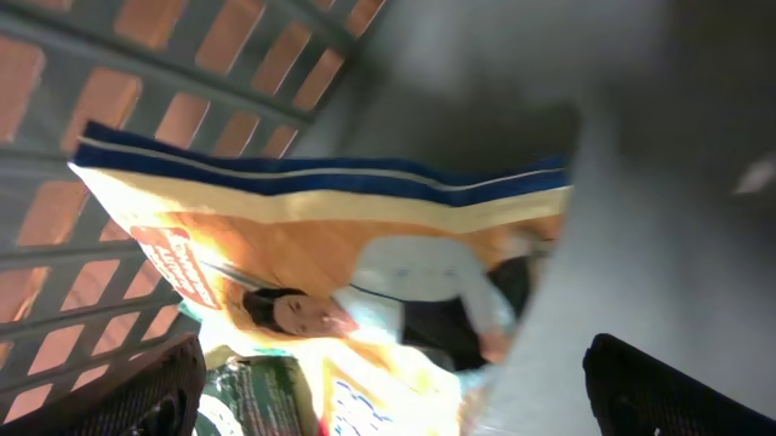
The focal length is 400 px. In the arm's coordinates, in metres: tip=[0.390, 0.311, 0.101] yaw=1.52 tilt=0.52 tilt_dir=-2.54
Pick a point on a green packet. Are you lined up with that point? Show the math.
Green packet: at (255, 400)
Where the gripper would land: (388, 356)
Error right in the picture ≈ -0.056 m
Error up in the picture ≈ -0.031 m
Picture right, in the arm's axes = (cos(yaw), sin(yaw)) = (cos(1.52), sin(1.52)) = (0.051, 0.999)
Picture up, in the arm's axes = (-sin(yaw), cos(yaw)) = (-0.999, 0.051)
Move = error right × picture right + error up × picture up = -0.056 × (0.051, 0.999) + (-0.031) × (-0.999, 0.051) = (0.028, -0.058) m
Target = tip + move = (0.390, 0.311) + (0.028, -0.058) = (0.418, 0.253) m
Length of the move = √(0.028² + (-0.058)²) = 0.064 m
Lined up (within 0.02 m)? 0.064 ≥ 0.02, so no
